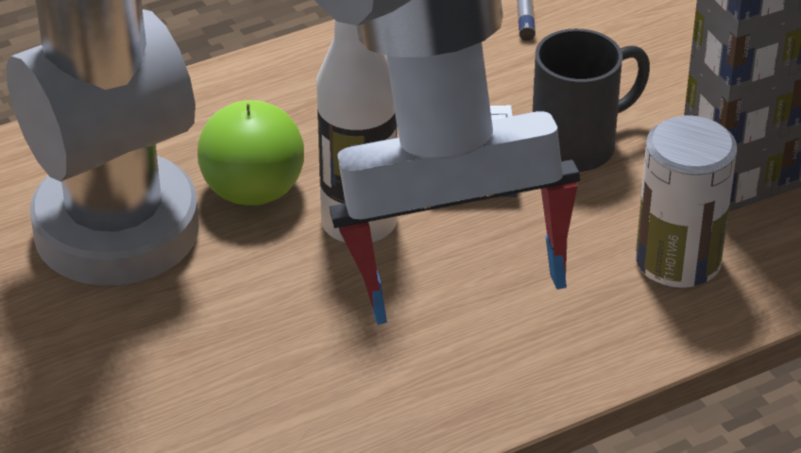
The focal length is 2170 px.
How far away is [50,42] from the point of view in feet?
5.047

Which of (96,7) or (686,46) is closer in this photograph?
(96,7)

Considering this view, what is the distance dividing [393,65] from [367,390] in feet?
1.640

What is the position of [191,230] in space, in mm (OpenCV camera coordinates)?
(-161, 3, 1665)

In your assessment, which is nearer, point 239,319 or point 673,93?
point 239,319

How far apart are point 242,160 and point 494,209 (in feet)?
0.674

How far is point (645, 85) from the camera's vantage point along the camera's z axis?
176.9cm

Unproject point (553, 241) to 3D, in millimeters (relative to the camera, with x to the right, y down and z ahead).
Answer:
(82, 8, 1169)

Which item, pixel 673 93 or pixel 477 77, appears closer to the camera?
pixel 477 77

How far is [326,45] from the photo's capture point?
187.3cm

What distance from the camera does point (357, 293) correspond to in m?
1.642

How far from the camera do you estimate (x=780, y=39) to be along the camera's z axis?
5.284ft

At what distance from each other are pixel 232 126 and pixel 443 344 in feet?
0.790

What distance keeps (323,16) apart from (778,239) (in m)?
1.868

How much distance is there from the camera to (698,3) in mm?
1625

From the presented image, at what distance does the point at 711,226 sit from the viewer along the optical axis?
1605 mm

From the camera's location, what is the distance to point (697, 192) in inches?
62.08
